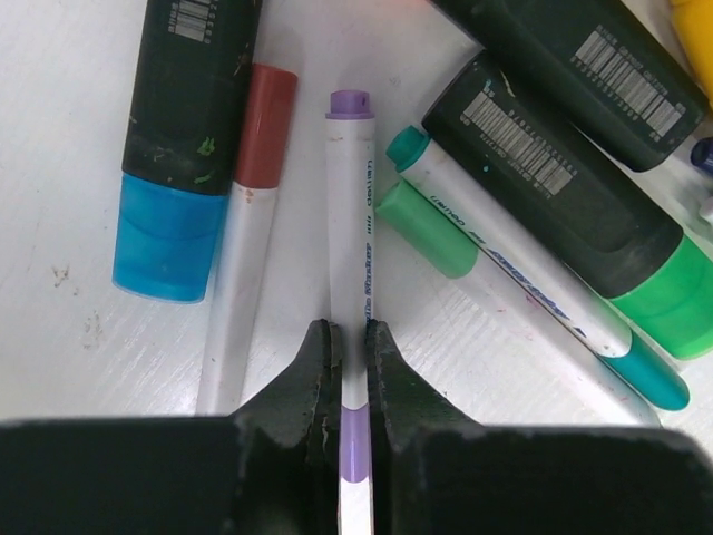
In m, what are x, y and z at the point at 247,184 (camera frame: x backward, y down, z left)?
(-0.123, -0.021, 0.027)

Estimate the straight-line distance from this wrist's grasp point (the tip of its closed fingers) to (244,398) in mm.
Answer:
45

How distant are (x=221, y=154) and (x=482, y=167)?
0.065 meters

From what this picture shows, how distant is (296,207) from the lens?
0.451 ft

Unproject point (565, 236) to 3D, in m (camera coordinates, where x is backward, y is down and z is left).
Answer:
(-0.126, -0.008, -0.055)

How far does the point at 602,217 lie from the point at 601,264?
13 millimetres

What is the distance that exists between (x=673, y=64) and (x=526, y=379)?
9.7 centimetres

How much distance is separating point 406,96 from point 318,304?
6.5 cm

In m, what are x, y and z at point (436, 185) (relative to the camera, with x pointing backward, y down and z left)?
(-0.125, -0.021, -0.021)

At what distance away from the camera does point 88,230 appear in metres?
0.141

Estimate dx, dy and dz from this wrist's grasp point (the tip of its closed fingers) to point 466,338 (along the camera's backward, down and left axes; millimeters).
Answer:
(-2, 2, -34)

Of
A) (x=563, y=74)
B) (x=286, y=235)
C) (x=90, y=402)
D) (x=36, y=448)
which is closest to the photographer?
(x=36, y=448)

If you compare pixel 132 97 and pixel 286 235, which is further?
pixel 286 235

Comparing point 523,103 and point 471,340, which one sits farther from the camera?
point 471,340

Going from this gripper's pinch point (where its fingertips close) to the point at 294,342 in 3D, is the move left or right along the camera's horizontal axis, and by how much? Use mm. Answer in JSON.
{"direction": "left", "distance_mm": 20}

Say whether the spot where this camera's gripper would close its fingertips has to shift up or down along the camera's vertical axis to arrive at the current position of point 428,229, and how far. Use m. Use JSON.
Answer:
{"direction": "up", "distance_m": 0.030}

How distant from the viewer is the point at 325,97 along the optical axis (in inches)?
5.00

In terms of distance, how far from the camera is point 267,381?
0.516 feet

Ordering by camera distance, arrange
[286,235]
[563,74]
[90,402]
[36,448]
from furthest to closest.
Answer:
[90,402]
[286,235]
[563,74]
[36,448]

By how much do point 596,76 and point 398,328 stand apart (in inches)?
3.38

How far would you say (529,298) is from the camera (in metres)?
0.139

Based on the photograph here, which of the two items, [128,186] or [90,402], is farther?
[90,402]

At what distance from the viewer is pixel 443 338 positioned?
0.497 feet

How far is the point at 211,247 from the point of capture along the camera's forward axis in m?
0.131

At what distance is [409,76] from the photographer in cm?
12.5

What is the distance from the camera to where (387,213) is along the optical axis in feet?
0.430

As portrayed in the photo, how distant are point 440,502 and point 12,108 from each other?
15.1cm
